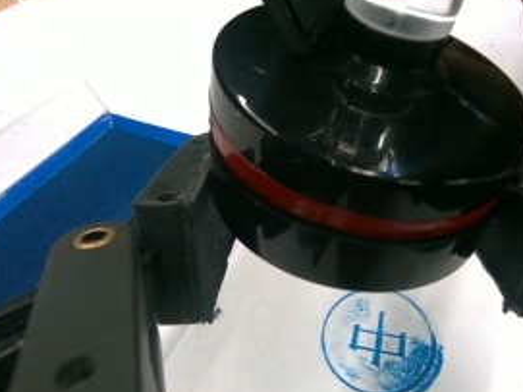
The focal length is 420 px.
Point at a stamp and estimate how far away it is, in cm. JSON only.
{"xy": [383, 348], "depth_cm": 14.5}
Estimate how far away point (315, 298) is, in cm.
16.0
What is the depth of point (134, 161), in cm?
19.9
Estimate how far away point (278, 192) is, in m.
0.063
